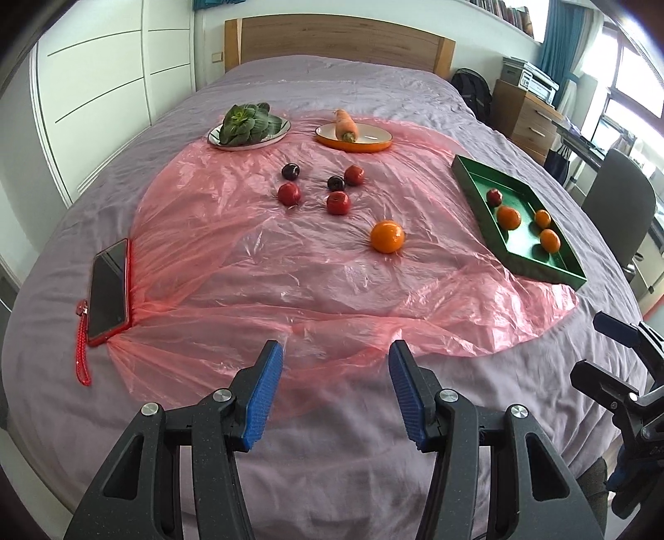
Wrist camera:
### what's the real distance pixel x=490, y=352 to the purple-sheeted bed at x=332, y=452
approx 16.9 centimetres

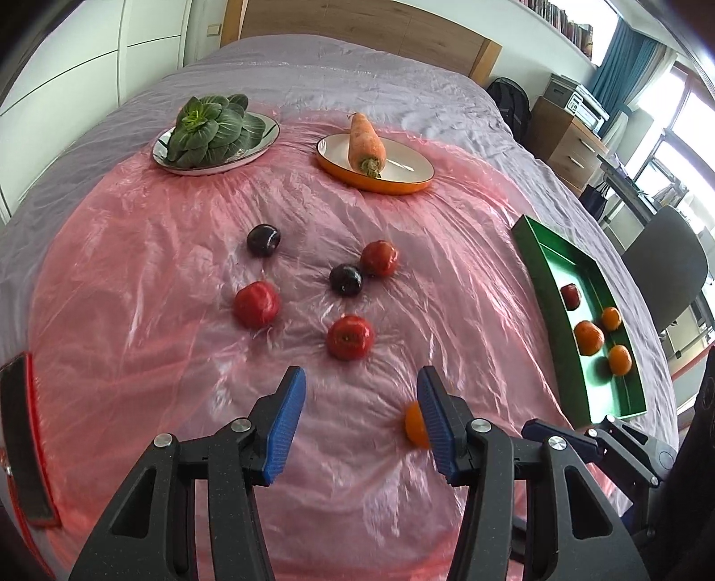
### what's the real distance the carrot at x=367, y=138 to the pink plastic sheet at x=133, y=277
approx 30.8 centimetres

